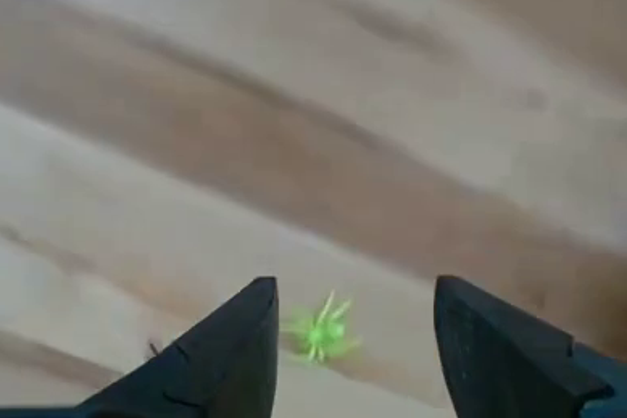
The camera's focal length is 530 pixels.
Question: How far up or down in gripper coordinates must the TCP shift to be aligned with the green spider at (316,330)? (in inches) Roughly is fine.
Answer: 3 inches down.

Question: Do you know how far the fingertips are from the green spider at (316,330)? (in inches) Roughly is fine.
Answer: 5 inches.

